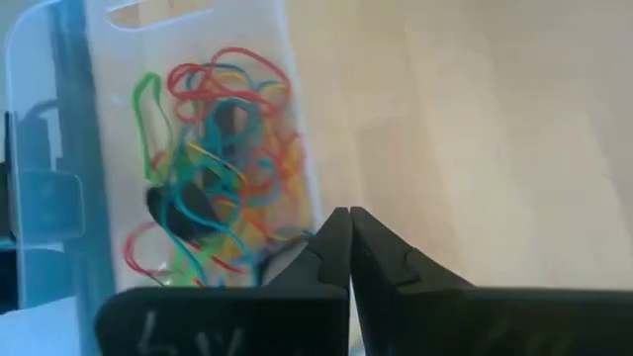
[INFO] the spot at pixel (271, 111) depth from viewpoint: 21 cm
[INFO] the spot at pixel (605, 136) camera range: 19 cm
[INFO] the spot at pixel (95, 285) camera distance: 21 cm
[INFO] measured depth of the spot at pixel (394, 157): 20 cm
